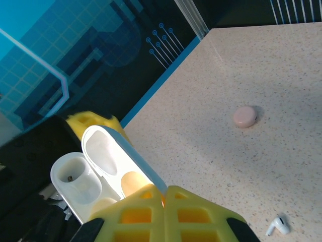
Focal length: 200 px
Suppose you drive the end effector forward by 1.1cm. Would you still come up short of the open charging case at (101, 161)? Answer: yep
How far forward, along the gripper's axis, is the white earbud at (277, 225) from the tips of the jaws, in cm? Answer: 11.3cm
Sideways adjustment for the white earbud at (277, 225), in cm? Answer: 16.0cm right
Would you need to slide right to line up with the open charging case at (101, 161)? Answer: nope
